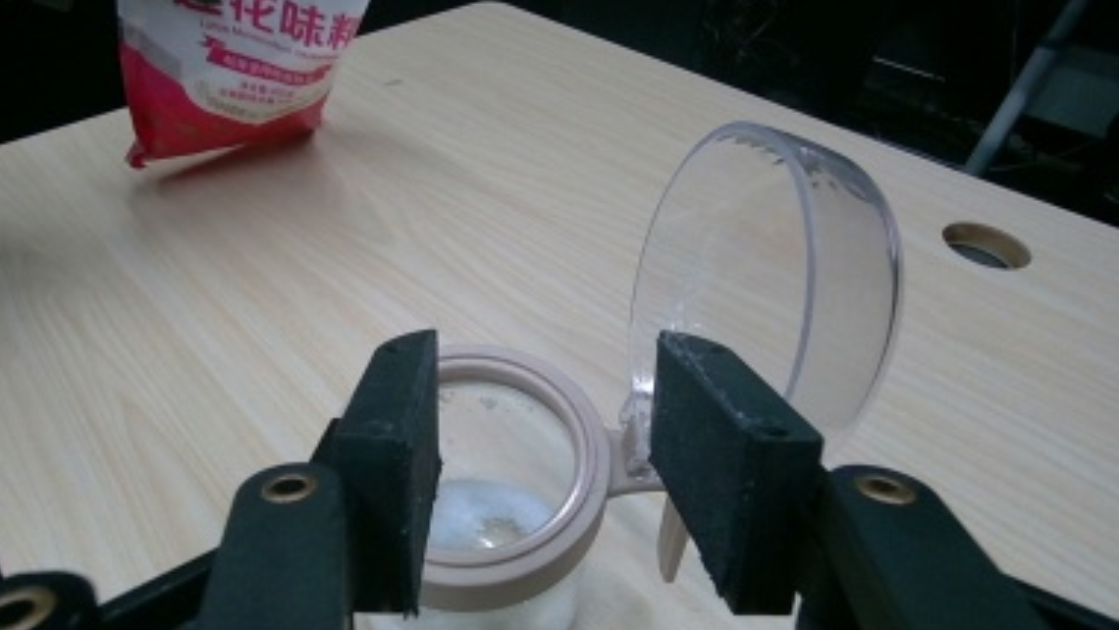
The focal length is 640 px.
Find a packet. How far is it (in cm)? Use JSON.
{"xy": [237, 63], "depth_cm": 37.9}
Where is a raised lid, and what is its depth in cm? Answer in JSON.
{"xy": [770, 266], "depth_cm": 15.8}
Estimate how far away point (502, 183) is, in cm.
44.3
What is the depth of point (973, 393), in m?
0.32
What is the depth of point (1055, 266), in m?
0.39
